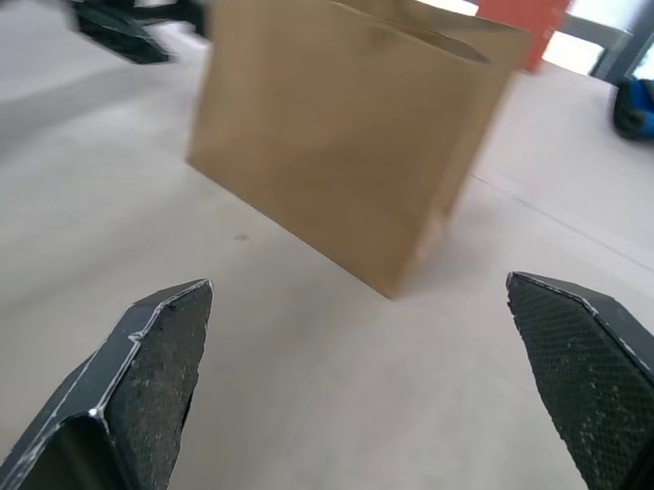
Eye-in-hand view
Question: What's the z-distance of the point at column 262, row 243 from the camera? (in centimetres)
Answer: about 26.3 cm

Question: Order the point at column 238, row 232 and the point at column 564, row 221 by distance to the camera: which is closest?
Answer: the point at column 238, row 232

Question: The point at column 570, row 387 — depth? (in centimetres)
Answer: about 7.6 cm

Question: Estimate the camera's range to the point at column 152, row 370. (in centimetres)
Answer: about 6.8 cm

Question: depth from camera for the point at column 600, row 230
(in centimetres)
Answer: about 32.9 cm

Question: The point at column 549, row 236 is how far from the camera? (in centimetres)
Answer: about 31.5 cm

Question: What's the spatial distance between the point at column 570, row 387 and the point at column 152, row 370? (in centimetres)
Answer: about 7.7 cm

